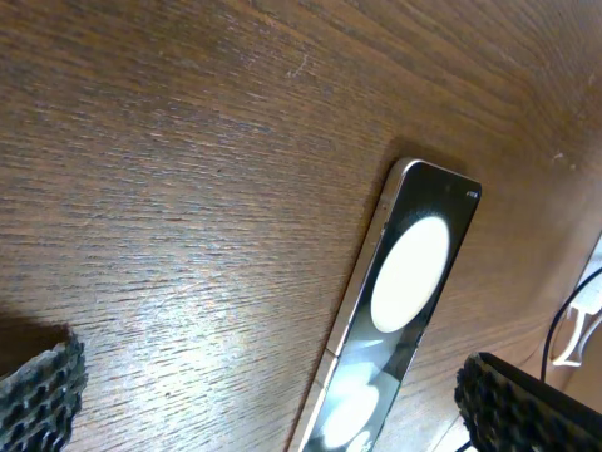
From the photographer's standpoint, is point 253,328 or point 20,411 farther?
point 253,328

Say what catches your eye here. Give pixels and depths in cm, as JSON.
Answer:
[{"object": "phone", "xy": [404, 313], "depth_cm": 19.0}]

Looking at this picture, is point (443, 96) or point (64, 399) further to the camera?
point (443, 96)

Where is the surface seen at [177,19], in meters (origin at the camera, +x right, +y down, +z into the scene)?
(-0.026, -0.044, 0.085)

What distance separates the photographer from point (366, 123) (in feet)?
0.453

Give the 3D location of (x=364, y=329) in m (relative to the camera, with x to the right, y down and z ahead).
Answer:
(0.026, 0.043, 0.171)

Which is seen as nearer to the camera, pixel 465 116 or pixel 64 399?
pixel 64 399

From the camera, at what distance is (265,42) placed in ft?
0.331

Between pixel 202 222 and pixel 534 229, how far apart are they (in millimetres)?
286

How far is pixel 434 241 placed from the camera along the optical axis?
0.182m

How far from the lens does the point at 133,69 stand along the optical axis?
8.2 centimetres

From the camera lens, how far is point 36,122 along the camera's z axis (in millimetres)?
74

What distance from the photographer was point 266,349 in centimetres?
14.4

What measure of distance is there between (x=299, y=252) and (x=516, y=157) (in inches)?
6.51

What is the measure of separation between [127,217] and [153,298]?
0.024m

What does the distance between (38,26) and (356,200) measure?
10.7 cm

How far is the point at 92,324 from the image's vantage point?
0.095m

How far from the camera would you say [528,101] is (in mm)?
222
